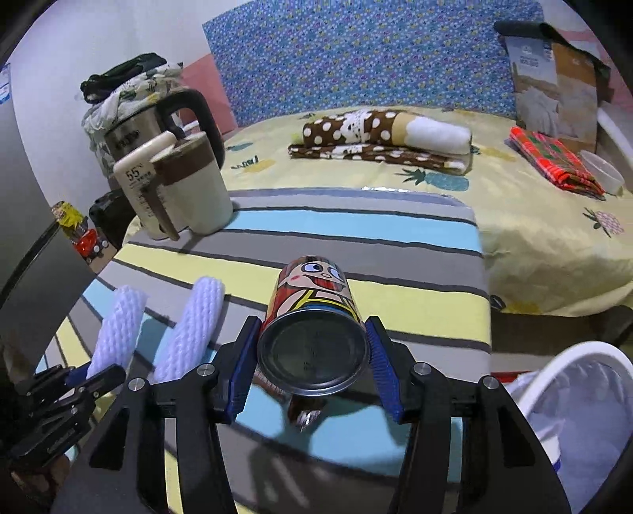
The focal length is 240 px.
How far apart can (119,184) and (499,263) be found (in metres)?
0.67

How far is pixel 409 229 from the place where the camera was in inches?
9.67

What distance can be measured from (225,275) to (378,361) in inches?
8.19

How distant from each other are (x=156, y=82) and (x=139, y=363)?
119.2cm

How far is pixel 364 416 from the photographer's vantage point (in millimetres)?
130

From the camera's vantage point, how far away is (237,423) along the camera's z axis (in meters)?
0.14

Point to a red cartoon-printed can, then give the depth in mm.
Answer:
[313, 293], 112 mm

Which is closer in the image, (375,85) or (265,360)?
(265,360)

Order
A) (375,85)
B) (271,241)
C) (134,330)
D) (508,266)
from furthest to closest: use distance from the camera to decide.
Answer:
(375,85)
(508,266)
(271,241)
(134,330)

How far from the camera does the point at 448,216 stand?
0.813 feet

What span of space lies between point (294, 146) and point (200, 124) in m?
0.40

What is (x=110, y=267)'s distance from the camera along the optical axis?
13.63 inches

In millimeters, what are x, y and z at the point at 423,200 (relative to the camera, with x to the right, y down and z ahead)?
(146, -79, 281)

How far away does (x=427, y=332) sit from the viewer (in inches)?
6.34

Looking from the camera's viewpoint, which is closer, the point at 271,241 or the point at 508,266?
the point at 271,241

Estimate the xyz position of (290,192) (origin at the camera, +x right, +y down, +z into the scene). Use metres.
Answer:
(-0.029, -0.108, 0.369)

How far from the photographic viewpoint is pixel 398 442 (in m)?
0.11

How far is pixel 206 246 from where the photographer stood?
1.022 ft

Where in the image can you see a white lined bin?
(585, 352)
